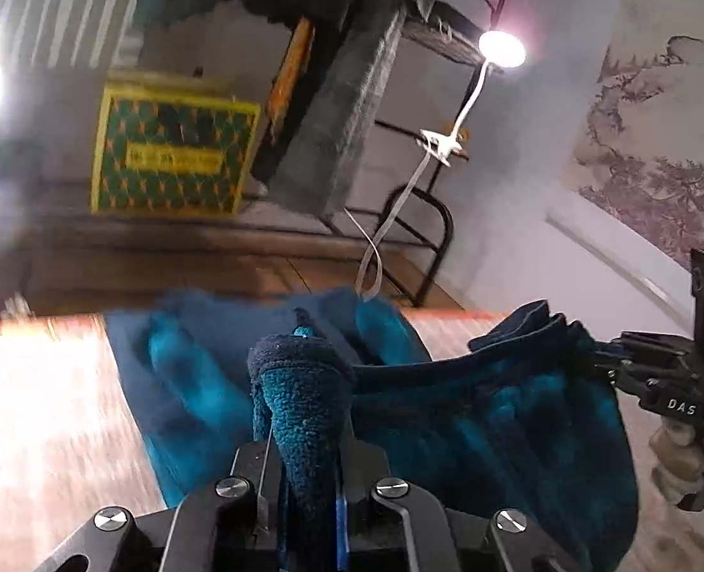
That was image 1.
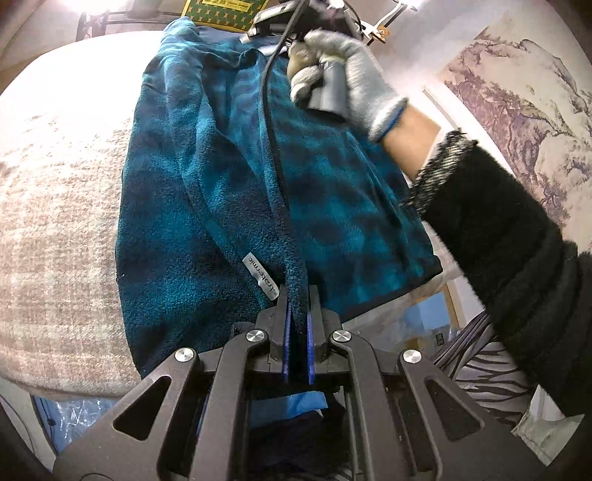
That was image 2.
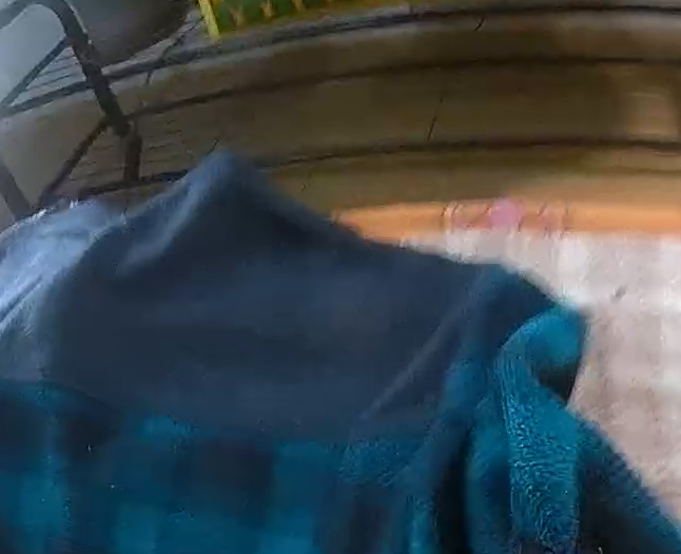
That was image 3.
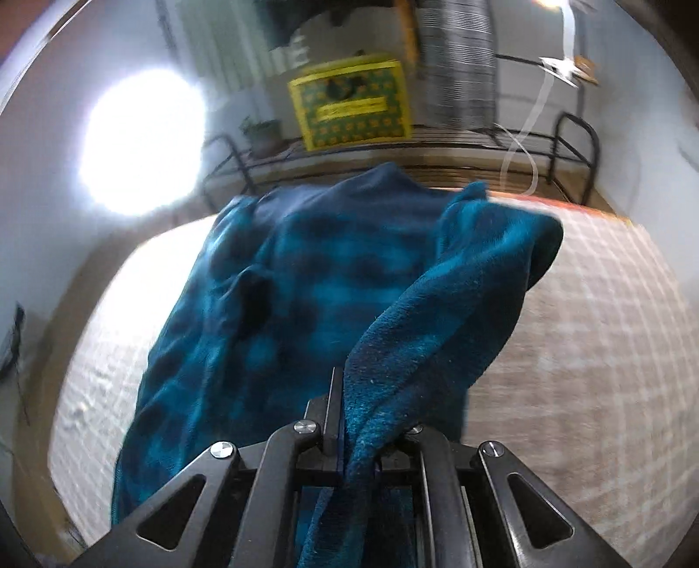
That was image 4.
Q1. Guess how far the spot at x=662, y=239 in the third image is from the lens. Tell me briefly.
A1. About 25.4 centimeters.

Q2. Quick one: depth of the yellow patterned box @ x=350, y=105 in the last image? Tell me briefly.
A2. Looks like 64.6 centimeters.

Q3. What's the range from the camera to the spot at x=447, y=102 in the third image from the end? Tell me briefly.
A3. Approximately 93.3 centimeters.

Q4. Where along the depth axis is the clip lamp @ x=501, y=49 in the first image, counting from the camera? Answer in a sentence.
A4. I'd say 75.7 centimeters.

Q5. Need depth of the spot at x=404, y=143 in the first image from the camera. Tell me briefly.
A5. About 158.3 centimeters from the camera.

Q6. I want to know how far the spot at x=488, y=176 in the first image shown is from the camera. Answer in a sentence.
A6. I'd say 152.0 centimeters.

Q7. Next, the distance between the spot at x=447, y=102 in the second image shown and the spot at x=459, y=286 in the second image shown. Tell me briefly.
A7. Somewhere around 104.4 centimeters.

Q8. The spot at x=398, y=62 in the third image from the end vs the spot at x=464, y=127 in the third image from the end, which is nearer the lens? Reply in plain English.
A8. The spot at x=464, y=127 in the third image from the end, it seems.

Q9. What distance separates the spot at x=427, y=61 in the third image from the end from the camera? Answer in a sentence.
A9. It's roughly 97.8 centimeters from the lens.

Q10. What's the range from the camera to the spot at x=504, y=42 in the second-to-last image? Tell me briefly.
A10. 103.5 centimeters.

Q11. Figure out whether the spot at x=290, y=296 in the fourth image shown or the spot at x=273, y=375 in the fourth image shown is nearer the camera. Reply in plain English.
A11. The spot at x=273, y=375 in the fourth image shown, it seems.

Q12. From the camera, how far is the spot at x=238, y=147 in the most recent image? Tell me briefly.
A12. About 93.1 centimeters from the camera.

